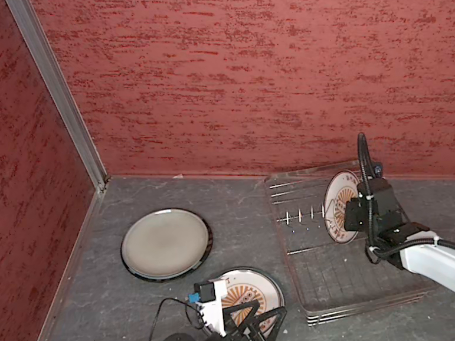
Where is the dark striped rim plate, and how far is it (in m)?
(162, 245), 1.055 m
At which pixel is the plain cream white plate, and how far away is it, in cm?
(163, 244), 105.7 cm
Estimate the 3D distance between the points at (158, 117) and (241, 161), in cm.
25.9
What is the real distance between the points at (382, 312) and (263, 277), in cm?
28.4
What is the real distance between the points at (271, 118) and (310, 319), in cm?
53.4
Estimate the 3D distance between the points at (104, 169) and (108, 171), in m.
0.016
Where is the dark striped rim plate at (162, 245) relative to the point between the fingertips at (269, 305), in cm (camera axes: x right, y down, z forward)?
-27.6, -9.3, 28.3
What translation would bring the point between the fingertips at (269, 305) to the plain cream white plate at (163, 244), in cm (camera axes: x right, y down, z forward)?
-27.3, -9.4, 28.5
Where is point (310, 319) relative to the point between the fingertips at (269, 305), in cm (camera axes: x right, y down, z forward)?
8.0, 5.1, 11.1
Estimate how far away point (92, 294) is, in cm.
99.6
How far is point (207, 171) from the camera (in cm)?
127.7
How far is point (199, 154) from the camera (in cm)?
121.8
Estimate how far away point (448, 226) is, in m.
1.156
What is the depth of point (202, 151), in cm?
120.7
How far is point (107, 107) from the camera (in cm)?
109.8
